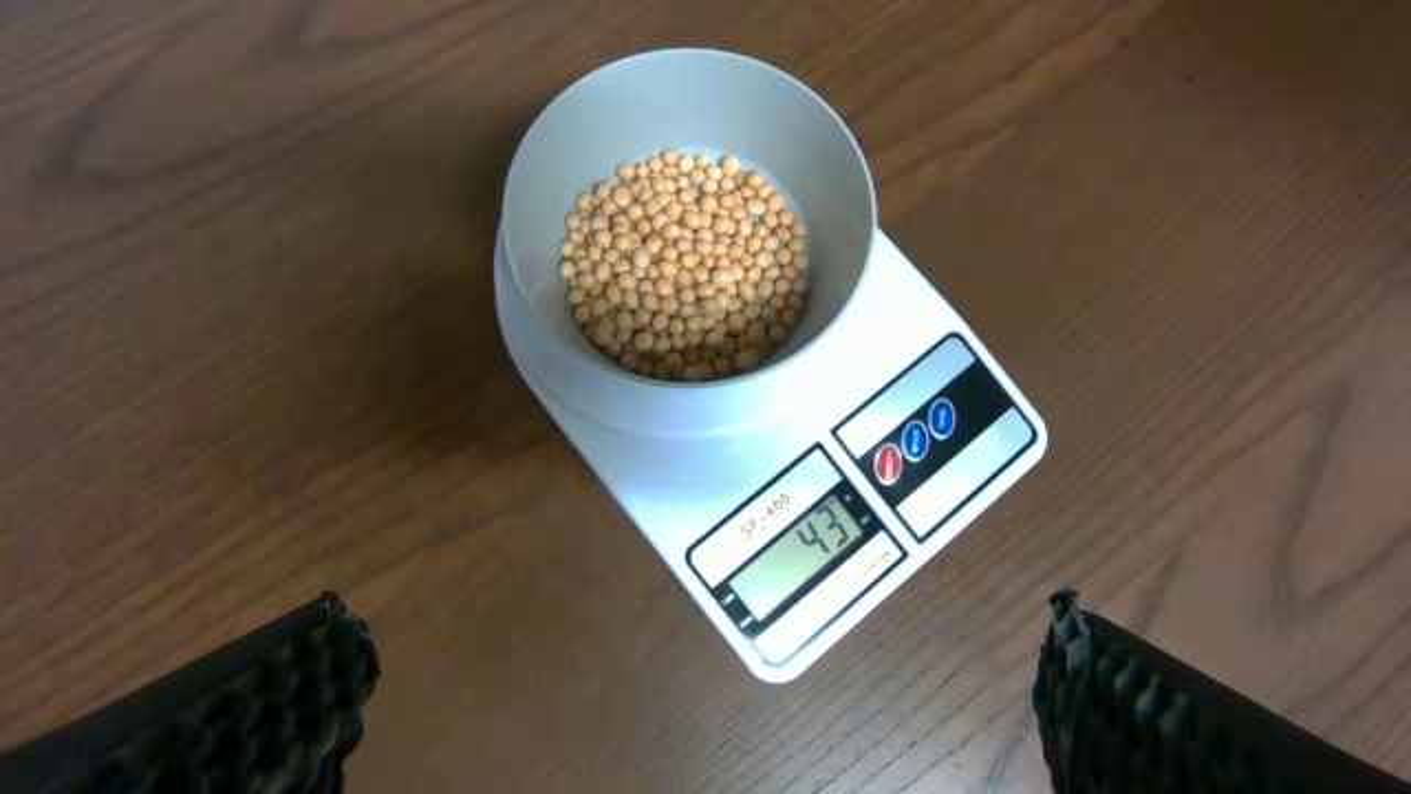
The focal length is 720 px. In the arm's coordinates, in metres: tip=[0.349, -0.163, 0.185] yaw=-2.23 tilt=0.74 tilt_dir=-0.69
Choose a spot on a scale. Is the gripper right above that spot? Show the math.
Scale: pixel (801, 477)
Spot straight below the gripper: (692, 620)
Offset right in the image ≈ 0.040 m
Offset up in the image ≈ 0.053 m
Image right, in the arm's axes = (cos(yaw), sin(yaw)) = (cos(-2.23), sin(-2.23)) = (-0.612, -0.790)
Image up, in the arm's axes = (-sin(yaw), cos(yaw)) = (0.790, -0.612)
Move = offset right * image right + offset up * image up = 0.040 * (-0.612, -0.790) + 0.053 * (0.790, -0.612) = (0.017, -0.064) m
New position = tip + move = (0.349, -0.163) + (0.017, -0.064) = (0.366, -0.227) m
Distance to move = sqrt(0.017^2 + (-0.064)^2) = 0.066 m
Lined up (within 0.02 m)? 0.066 >= 0.02, so no
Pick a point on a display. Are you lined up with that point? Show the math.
Display: pixel (825, 532)
Spot straight below the gripper: (692, 620)
Offset right in the image ≈ 0.049 m
Offset up in the image ≈ 0.033 m
Image right, in the arm's axes = (cos(yaw), sin(yaw)) = (cos(-2.23), sin(-2.23)) = (-0.612, -0.790)
Image up, in the arm's axes = (-sin(yaw), cos(yaw)) = (0.790, -0.612)
Move = offset right * image right + offset up * image up = 0.049 * (-0.612, -0.790) + 0.033 * (0.790, -0.612) = (-0.004, -0.059) m
New position = tip + move = (0.349, -0.163) + (-0.004, -0.059) = (0.345, -0.222) m
Distance to move = sqrt((-0.004)^2 + (-0.059)^2) = 0.059 m
Lined up (within 0.02 m)? 0.059 >= 0.02, so no
